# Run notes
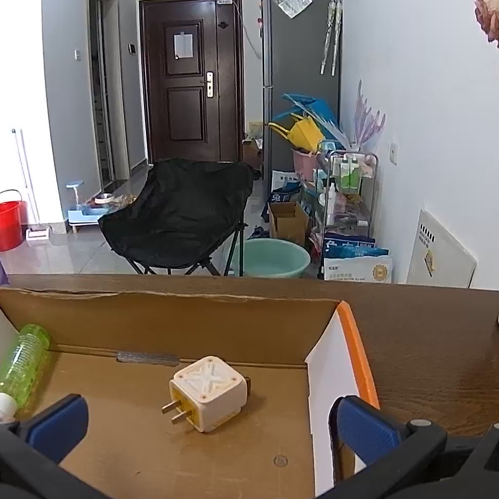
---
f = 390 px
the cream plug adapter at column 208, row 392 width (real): 5.4 cm
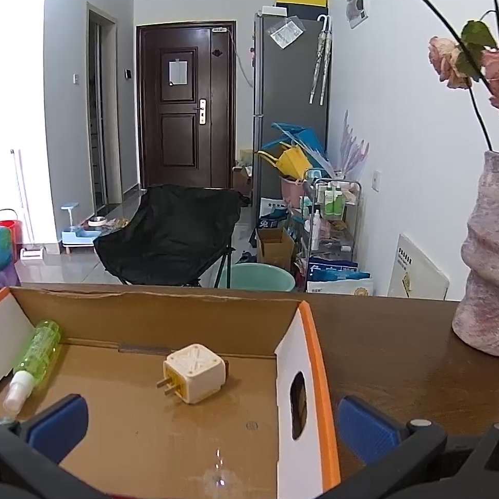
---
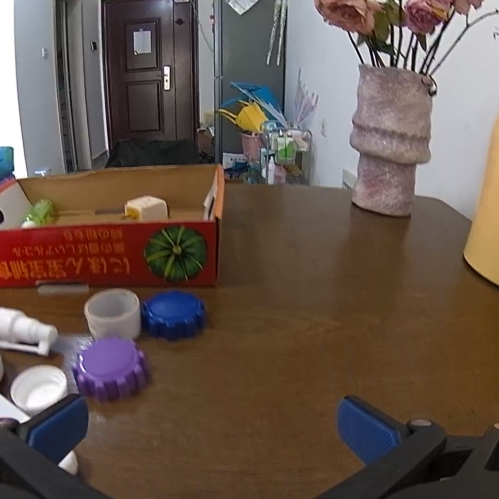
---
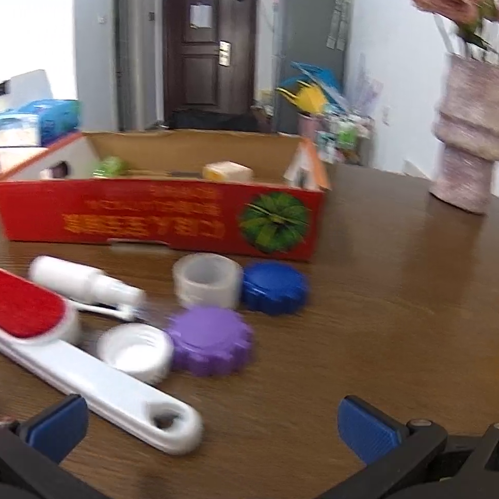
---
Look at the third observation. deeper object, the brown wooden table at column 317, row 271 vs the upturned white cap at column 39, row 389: the brown wooden table
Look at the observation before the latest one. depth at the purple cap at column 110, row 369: 25.5 cm
